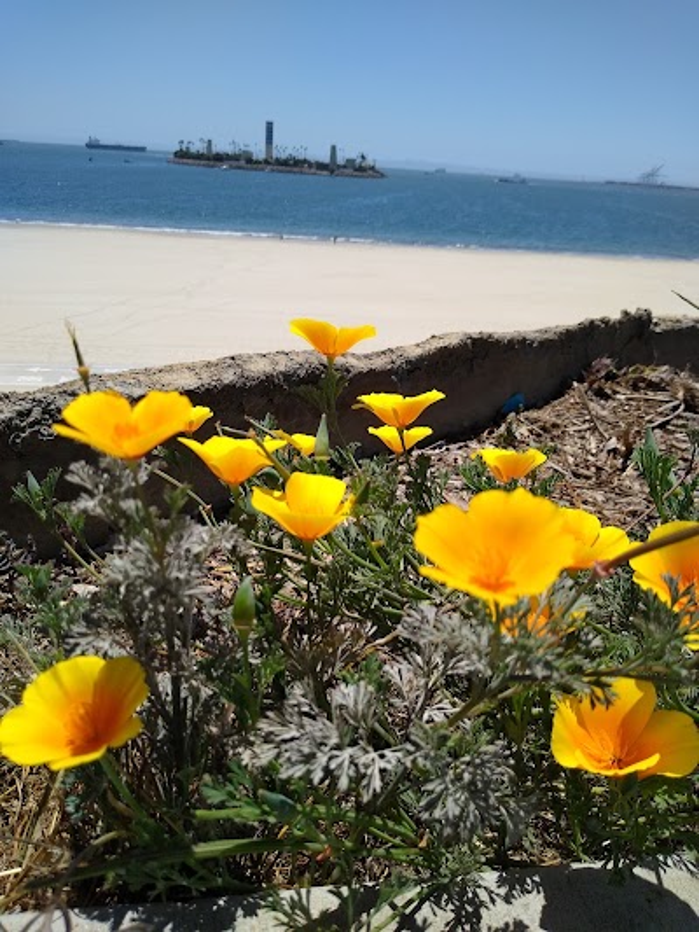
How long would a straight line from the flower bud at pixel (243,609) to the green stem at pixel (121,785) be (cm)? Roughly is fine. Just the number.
9
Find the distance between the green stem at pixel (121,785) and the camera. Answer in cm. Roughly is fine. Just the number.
55
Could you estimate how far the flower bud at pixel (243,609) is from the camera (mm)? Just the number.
555
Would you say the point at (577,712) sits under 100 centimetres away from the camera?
yes
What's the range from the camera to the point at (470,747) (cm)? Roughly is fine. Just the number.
57
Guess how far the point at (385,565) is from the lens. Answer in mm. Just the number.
726
